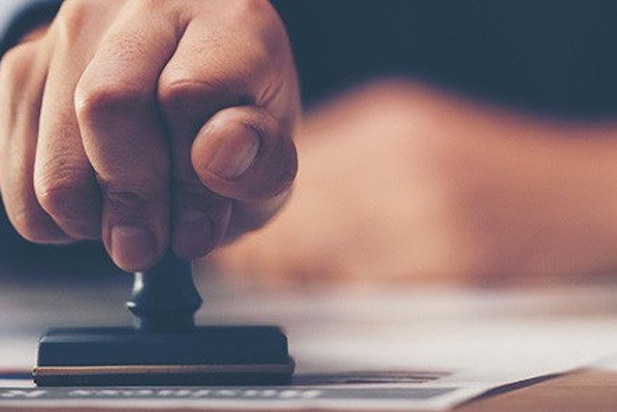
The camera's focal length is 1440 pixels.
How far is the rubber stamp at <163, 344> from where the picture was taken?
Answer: 37.0 centimeters
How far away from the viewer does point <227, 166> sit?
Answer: 34.9 centimeters
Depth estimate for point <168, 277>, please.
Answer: 39.3 centimeters
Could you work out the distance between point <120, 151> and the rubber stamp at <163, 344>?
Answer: 5.2 centimeters
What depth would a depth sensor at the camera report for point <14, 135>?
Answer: 40.5 centimeters
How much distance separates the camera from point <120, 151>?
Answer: 35.5 centimeters
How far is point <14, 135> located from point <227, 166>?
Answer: 9.1 centimeters
